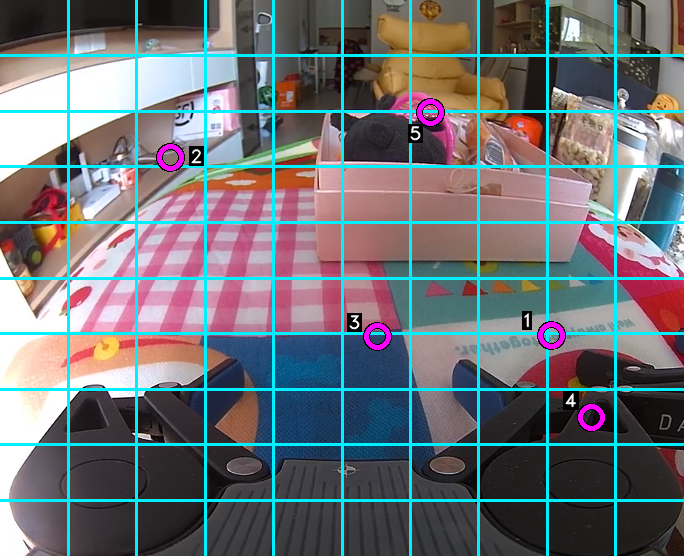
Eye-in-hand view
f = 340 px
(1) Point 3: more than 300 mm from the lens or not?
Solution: no
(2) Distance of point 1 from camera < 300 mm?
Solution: yes
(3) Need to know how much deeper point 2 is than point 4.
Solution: 1343 mm
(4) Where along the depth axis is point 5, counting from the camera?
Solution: 253 mm
